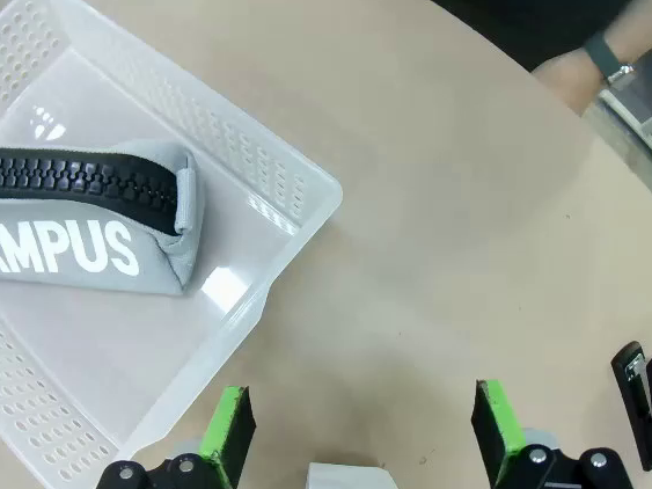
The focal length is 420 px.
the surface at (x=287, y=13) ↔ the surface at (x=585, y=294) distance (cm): 32
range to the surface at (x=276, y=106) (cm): 29
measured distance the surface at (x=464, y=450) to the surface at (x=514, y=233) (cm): 16
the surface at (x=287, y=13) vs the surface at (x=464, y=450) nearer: surface at (x=464, y=450)
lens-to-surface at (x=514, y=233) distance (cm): 28
